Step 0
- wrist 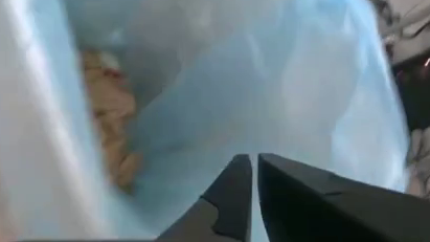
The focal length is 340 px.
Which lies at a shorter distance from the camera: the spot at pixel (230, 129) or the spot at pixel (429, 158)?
The spot at pixel (230, 129)
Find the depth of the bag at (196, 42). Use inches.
10.9 inches
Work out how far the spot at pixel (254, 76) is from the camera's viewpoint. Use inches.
8.9 inches
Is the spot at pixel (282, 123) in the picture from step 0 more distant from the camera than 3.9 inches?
Yes
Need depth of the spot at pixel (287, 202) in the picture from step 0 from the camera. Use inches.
2.9 inches
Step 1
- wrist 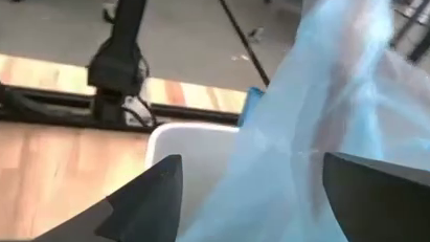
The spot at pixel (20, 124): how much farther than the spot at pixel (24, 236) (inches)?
4.9 inches
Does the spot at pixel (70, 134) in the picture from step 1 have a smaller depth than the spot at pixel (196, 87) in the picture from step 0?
No
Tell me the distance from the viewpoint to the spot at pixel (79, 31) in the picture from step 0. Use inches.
11.5 inches
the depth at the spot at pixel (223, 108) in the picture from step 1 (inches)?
32.3 inches
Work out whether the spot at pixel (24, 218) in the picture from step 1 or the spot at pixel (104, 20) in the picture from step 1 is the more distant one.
The spot at pixel (104, 20) in the picture from step 1
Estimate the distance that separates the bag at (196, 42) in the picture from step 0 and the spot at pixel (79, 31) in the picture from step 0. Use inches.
4.2 inches
